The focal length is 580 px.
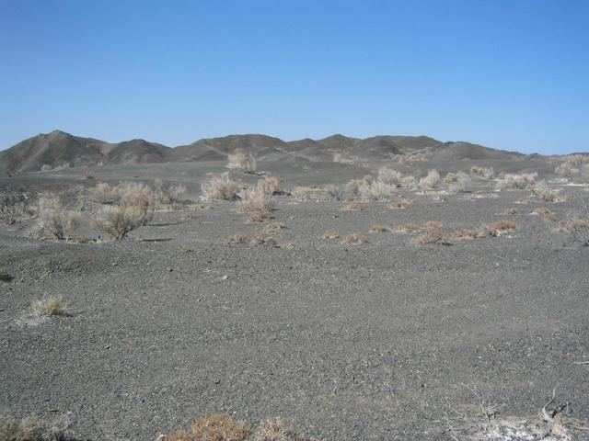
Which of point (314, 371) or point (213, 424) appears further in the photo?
point (314, 371)

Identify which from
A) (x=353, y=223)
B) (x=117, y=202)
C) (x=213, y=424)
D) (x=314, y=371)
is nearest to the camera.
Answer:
(x=213, y=424)

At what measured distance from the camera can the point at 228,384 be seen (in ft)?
22.1

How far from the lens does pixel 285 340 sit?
8367 millimetres

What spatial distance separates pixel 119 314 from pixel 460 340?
5513 mm

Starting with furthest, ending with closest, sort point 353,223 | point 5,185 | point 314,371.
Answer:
1. point 5,185
2. point 353,223
3. point 314,371

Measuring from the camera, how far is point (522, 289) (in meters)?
11.2

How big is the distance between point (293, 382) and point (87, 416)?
89.1 inches

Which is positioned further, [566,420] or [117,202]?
[117,202]

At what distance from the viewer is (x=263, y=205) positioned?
26.4 m

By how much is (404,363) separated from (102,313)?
5.24 m

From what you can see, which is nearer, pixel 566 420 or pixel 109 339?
pixel 566 420

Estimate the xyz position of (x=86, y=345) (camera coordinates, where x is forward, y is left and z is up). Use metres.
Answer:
(8.16, 2.93, -1.77)

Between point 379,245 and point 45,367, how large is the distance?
35.4 ft

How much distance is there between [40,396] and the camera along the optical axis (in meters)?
6.42

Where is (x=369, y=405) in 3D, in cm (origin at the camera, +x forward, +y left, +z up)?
(611, -79, -196)

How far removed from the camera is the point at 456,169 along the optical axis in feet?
180

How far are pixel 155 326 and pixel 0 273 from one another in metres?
4.92

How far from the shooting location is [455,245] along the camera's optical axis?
16.2m

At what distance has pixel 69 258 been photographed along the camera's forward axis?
13195mm

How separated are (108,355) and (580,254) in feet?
39.2

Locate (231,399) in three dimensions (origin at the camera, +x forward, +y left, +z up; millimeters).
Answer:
(6309, 687, -1950)

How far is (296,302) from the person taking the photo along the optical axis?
10.5m
